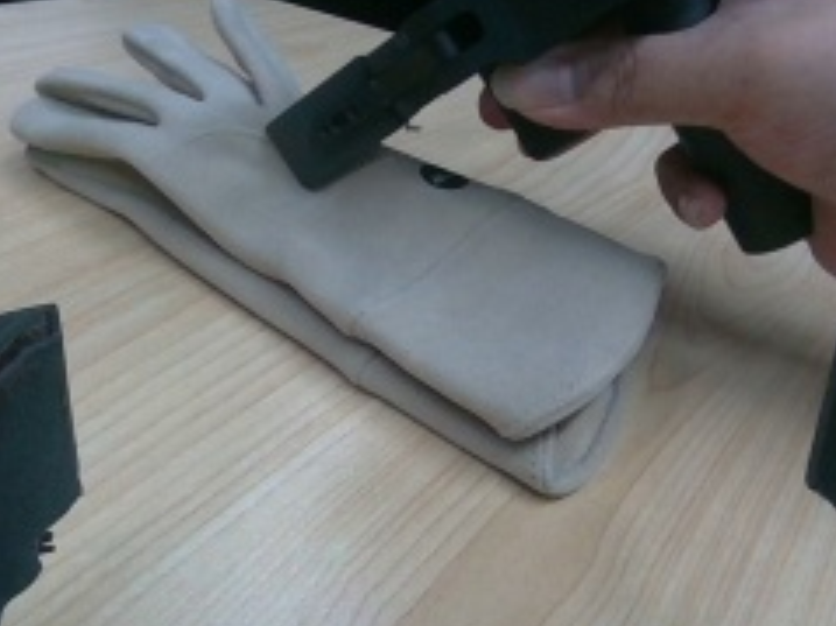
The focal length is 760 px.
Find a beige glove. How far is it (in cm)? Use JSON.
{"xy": [470, 302], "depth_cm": 19.9}
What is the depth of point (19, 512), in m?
0.077
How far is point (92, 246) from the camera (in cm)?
25.2
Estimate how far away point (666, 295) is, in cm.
25.6
